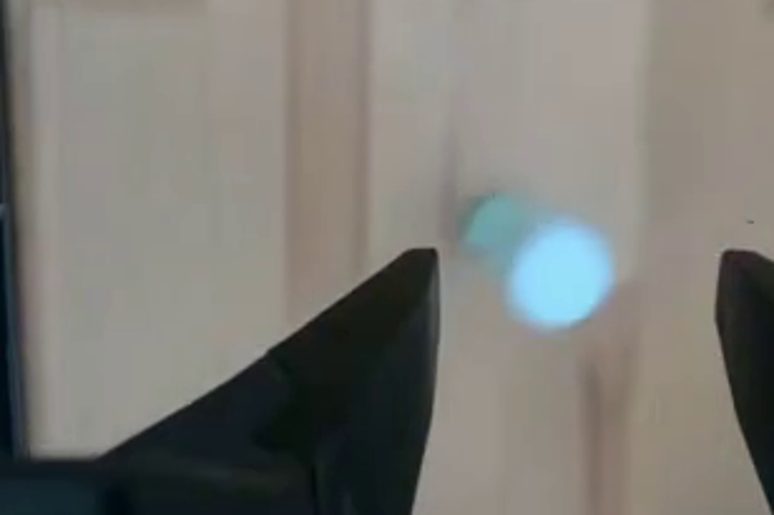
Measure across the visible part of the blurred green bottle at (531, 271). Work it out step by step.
Physical span ≈ 2.7 cm
Edges: (515, 311), (555, 214)
Span in the image = sqrt((555 - 515)^2 + (311 - 214)^2) = 105 px
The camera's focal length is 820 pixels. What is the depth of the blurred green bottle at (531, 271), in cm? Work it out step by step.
Distance = focal length * physical span / span in the image = 820 * 2.7 / 105 = 21.1 cm
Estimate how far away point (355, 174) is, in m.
0.253
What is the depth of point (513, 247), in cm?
21.4
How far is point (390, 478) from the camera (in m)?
0.080
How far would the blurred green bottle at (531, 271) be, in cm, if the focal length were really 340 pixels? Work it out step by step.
Distance = focal length * physical span / span in the image = 340 * 2.7 / 105 = 8.7 cm
